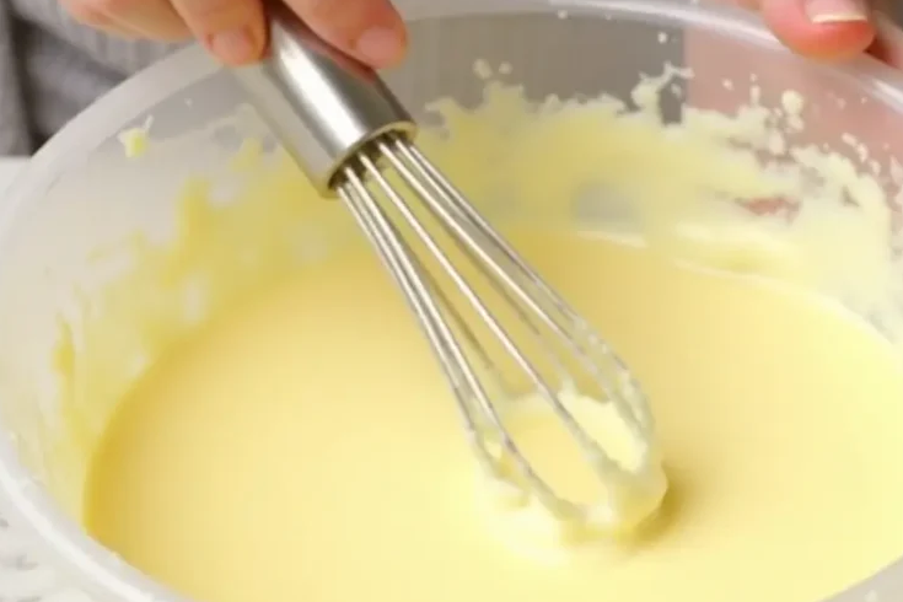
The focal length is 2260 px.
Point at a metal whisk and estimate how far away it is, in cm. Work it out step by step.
Location: (446, 225)
Edges: (273, 21), (654, 504)
Apparent size = √((654 − 273)² + (504 − 21)²) = 615 px
Physical size ≈ 15.2 cm
Depth = focal length × physical size ÷ apparent size = 2260 × 15.2 ÷ 615 = 55.9 cm
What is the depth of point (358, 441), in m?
0.60
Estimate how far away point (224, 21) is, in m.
0.55
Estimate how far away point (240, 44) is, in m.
0.56
